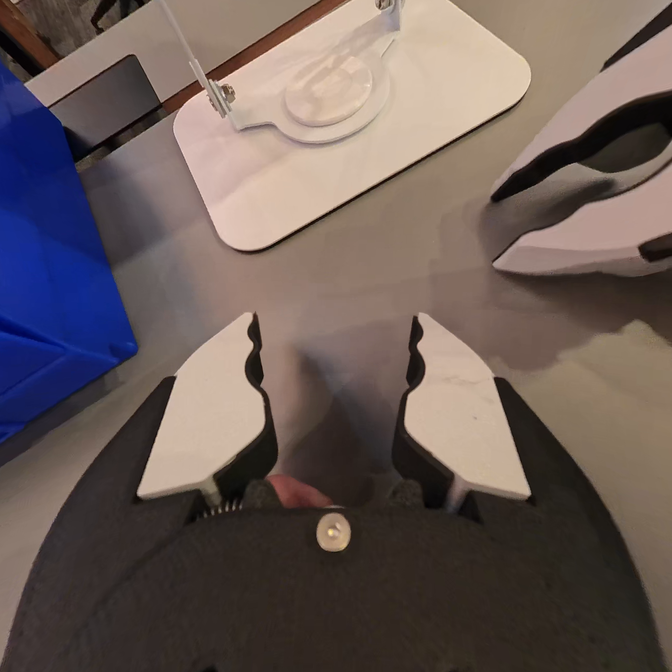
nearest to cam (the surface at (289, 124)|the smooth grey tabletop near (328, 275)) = The smooth grey tabletop near (328, 275)
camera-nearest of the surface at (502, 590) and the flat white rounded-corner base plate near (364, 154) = The surface at (502, 590)
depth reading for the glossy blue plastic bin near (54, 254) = 6in
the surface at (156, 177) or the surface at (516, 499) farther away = The surface at (156, 177)
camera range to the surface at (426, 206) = 7in
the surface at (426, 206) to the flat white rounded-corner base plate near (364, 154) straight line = 2in
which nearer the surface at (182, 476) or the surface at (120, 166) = The surface at (182, 476)
